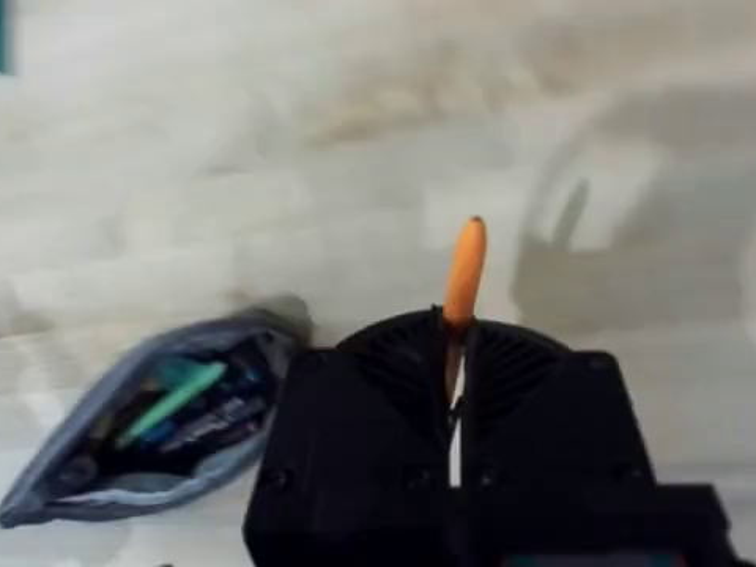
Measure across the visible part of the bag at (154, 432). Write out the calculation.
True size ≈ 9.0 cm
Endpoints: (118, 361), (188, 500)
Apparent size = √((188 − 118)² + (500 − 361)²) = 156 px
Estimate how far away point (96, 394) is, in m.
0.328
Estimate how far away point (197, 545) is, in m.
0.433
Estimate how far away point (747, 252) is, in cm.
32.1
